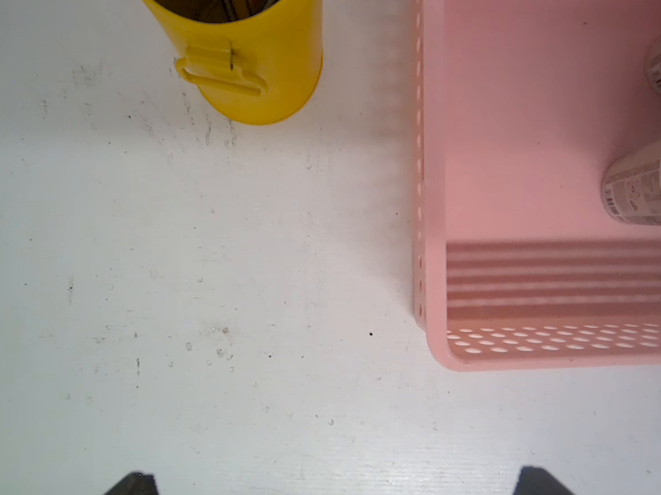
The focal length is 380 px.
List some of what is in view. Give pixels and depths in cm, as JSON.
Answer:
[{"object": "yellow pencil cup", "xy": [237, 57], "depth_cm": 17.7}]

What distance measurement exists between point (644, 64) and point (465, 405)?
26.7cm

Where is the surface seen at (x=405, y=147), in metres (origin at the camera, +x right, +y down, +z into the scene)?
(0.053, -0.065, 0.273)

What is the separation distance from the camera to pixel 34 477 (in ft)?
0.837

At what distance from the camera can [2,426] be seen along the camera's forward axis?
0.256m

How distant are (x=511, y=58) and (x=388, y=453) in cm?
28.0

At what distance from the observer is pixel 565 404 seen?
10.62 inches

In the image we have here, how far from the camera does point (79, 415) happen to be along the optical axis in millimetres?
258

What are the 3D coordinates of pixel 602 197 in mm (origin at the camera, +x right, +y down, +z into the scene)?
(199, -34, 275)

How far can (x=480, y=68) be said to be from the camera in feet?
0.904

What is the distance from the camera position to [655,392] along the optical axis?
0.272 m

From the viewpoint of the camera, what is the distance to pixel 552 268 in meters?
0.273

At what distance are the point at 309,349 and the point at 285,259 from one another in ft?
0.205

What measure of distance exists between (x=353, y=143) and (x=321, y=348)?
0.138 m

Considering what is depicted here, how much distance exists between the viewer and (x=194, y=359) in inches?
10.32
